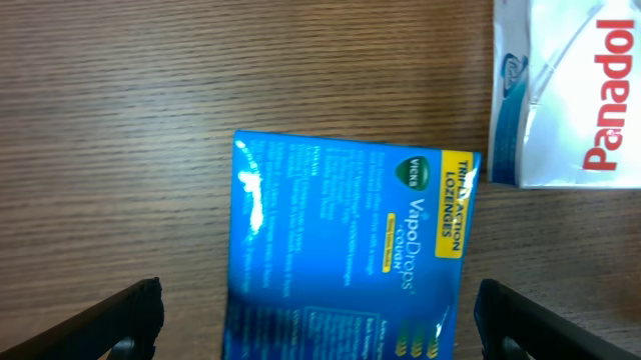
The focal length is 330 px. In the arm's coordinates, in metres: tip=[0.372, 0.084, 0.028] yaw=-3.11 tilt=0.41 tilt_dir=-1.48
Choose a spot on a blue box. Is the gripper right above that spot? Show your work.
Blue box: at (353, 209)
Where the gripper would land: (318, 287)
Offset right in the image ≈ 0.010 m
Offset up in the image ≈ 0.025 m
Image right, in the arm's axes = (cos(yaw), sin(yaw)) = (cos(-3.11), sin(-3.11)) = (-1.000, -0.032)
Image up, in the arm's axes = (-sin(yaw), cos(yaw)) = (0.032, -1.000)
Move = offset right × image right + offset up × image up = 0.010 × (-1.000, -0.032) + 0.025 × (0.032, -1.000) = (-0.009, -0.025) m
New position = tip + move = (0.372, 0.084) + (-0.009, -0.025) = (0.363, 0.059) m
Length of the move = √((-0.009)² + (-0.025)²) = 0.027 m
Lined up (within 0.02 m)? 0.027 ≥ 0.02, so no
